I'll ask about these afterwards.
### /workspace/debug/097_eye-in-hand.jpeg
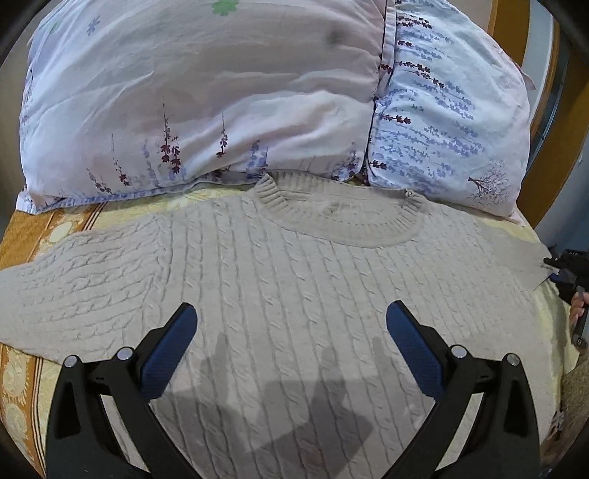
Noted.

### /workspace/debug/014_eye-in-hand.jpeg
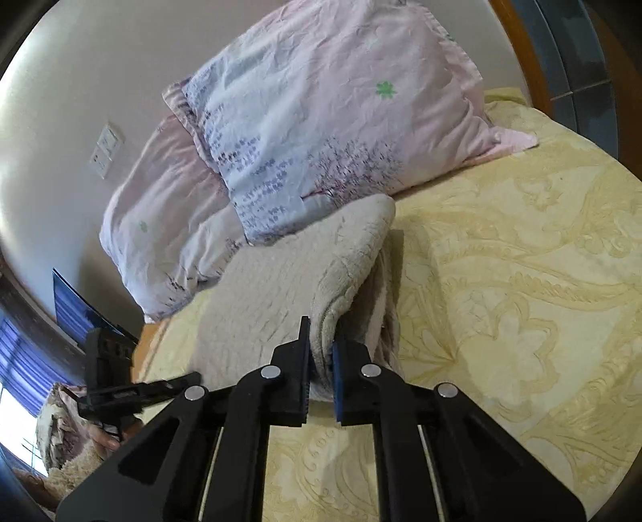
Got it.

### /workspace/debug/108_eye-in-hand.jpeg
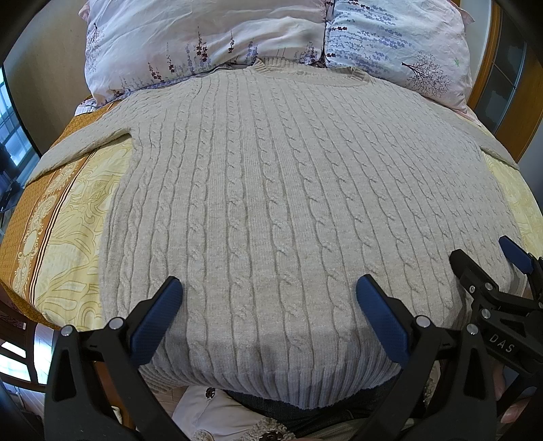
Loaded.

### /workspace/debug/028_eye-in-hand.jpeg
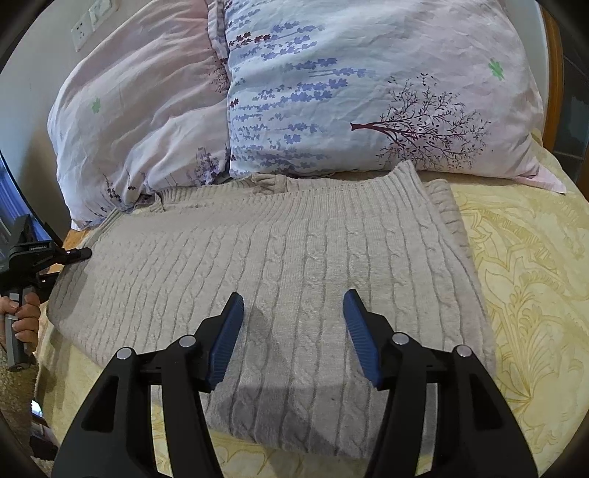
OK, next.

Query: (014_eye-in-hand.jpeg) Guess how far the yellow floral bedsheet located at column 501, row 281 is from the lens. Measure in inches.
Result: 6.0 inches.
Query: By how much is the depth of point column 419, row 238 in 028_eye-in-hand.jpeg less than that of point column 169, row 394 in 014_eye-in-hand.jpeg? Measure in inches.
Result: 2.6 inches.
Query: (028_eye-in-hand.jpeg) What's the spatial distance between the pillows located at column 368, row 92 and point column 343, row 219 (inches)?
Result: 4.6 inches.
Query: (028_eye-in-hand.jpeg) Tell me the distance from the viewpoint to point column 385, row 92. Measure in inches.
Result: 6.1 inches.
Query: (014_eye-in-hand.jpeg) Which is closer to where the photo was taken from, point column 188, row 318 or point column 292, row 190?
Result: Point column 292, row 190.
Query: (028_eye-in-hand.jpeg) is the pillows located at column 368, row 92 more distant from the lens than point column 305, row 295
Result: Yes.
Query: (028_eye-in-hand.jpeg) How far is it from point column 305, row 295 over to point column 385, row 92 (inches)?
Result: 7.1 inches.
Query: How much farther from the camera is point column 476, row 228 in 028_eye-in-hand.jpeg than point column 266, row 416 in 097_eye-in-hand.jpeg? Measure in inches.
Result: 1.6 inches.
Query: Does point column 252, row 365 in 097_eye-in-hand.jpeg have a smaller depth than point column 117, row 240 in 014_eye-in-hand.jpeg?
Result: Yes.
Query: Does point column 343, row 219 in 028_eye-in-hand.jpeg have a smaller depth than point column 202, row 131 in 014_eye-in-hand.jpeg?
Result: Yes.
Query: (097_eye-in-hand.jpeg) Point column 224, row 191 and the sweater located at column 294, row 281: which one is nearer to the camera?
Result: The sweater located at column 294, row 281.
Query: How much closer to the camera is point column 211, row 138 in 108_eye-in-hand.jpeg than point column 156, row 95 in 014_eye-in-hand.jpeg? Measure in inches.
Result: 6.9 inches.
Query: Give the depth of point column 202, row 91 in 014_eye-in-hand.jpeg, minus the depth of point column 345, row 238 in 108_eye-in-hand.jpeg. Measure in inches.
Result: 7.8 inches.
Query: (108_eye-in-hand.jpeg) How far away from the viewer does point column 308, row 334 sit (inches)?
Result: 3.7 inches.
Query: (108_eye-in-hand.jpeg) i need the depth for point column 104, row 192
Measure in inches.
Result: 6.0 inches.
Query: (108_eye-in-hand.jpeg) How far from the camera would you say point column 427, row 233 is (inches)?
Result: 5.0 inches.
